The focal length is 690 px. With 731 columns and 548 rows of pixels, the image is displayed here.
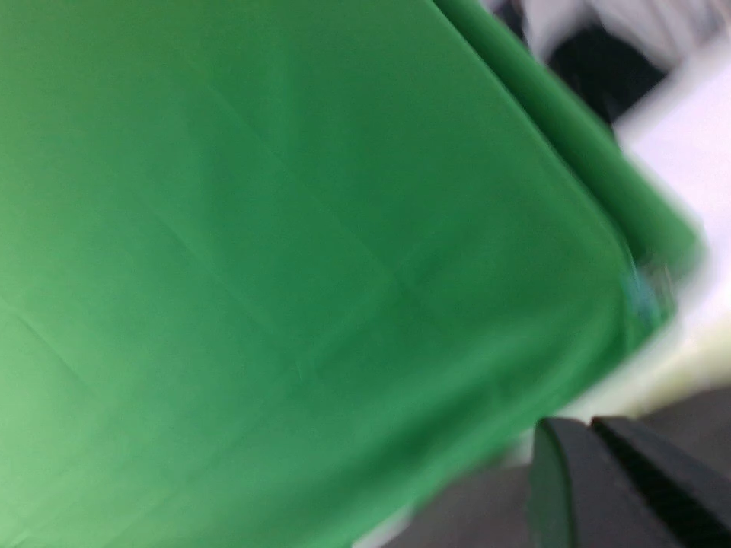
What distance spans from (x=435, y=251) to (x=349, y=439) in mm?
217

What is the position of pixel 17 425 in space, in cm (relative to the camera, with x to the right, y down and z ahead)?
(-35.9, 15.6, 69.9)

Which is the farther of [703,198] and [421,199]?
[703,198]

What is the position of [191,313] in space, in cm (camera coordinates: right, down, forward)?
(-17.5, 3.9, 68.7)

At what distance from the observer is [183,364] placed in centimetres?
69.8

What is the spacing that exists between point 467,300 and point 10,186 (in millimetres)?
455

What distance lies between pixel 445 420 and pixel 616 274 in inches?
8.91

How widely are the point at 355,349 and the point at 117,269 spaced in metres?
0.250

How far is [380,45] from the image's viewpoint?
652mm

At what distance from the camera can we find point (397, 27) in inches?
25.53

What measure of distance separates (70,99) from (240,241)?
0.202 meters

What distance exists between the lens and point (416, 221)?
68.6 cm

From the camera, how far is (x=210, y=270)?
0.681 metres

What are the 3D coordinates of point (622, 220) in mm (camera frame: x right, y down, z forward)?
(252, -53, 696)

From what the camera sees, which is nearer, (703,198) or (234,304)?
(234,304)

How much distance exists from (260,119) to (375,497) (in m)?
0.412

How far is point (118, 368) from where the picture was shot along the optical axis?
2.272ft

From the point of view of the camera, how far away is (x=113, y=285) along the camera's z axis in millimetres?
673

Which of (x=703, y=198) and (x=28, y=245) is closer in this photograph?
(x=28, y=245)

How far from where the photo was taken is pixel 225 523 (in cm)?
74.0

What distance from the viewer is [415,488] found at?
738 mm
